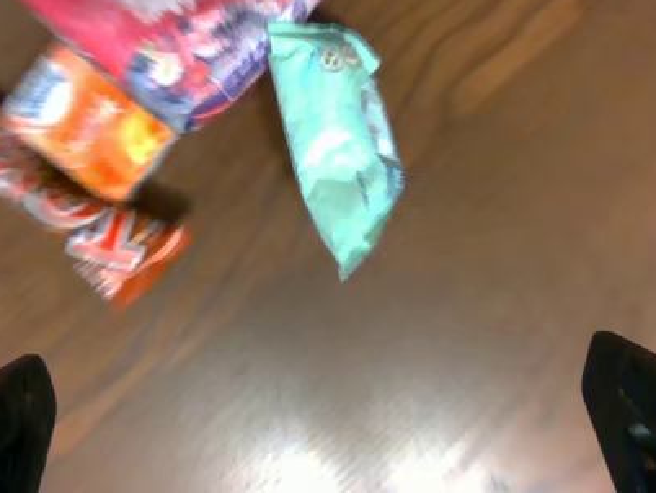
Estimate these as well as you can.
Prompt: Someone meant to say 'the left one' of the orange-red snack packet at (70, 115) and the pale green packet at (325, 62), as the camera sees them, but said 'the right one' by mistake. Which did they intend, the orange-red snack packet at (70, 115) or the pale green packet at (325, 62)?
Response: The orange-red snack packet

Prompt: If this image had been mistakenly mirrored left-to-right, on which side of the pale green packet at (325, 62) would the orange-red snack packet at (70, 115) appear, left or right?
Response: Right

